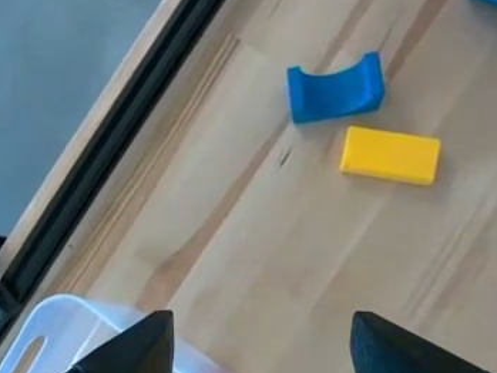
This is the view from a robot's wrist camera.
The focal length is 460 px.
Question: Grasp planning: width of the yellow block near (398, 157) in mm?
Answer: 31

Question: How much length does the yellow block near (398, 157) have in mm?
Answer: 60

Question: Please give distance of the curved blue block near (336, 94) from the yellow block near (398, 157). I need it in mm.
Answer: 62

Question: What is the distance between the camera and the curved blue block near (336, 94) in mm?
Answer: 323

